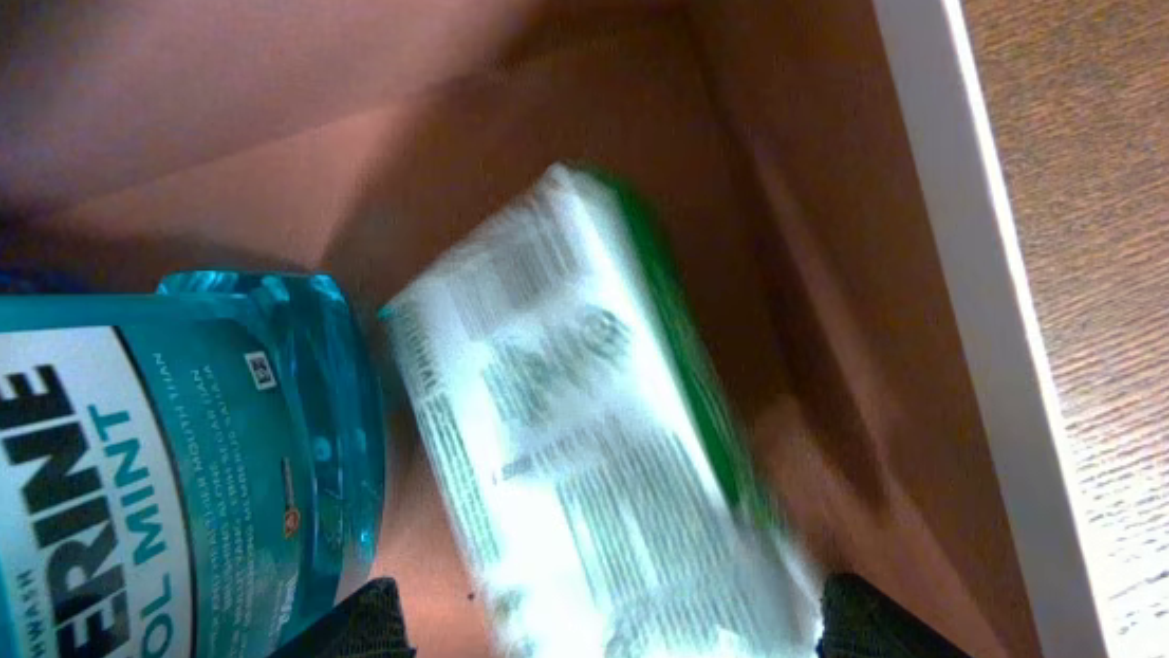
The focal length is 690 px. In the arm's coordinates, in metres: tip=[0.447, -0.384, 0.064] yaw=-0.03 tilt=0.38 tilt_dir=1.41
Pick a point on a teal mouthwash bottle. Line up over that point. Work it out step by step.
Teal mouthwash bottle: pixel (165, 422)
Spot straight below the gripper: (609, 556)
Offset right in the picture ≈ -0.051 m
Offset up in the picture ≈ 0.029 m
Picture right, in the arm's axes = (cos(yaw), sin(yaw)) = (cos(-0.03), sin(-0.03)) = (1.000, -0.030)
Picture up, in the arm's axes = (-sin(yaw), cos(yaw)) = (0.030, 1.000)
Move = offset right × picture right + offset up × picture up = -0.051 × (1.000, -0.030) + 0.029 × (0.030, 1.000) = (-0.050, 0.031) m
Target = tip + move = (0.447, -0.384) + (-0.050, 0.031) = (0.397, -0.353) m
Length of the move = √((-0.050)² + 0.031²) = 0.059 m
Already lined up (within 0.02 m)? 0.059 ≥ 0.02, so no
